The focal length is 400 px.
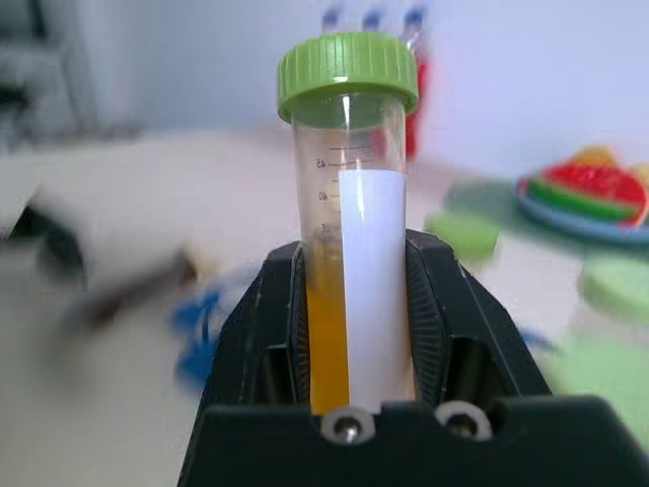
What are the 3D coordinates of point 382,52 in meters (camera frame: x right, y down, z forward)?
(0.013, -0.040, 0.085)

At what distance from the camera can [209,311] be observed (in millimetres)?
254

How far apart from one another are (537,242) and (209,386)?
1.580 ft

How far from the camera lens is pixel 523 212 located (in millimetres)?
549

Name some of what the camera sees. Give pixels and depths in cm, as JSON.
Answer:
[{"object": "yellow-orange test tube", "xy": [350, 232], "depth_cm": 8.8}]

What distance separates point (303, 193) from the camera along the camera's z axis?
0.094 metres

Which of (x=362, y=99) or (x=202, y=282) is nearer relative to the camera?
(x=362, y=99)

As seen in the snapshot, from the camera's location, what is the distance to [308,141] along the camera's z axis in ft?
0.300

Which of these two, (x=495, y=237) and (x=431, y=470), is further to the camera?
(x=495, y=237)

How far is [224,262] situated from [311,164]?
1.007ft

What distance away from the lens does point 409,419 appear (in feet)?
0.180

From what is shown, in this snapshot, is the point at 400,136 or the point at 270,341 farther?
the point at 400,136

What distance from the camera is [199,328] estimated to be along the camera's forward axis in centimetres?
24.4

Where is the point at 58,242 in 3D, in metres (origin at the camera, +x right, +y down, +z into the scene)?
(-0.154, 0.001, 0.231)

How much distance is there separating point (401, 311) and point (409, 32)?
0.718 m

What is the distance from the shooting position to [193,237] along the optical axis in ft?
1.396

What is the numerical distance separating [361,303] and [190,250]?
13.50 inches

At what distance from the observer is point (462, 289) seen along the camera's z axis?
75 millimetres
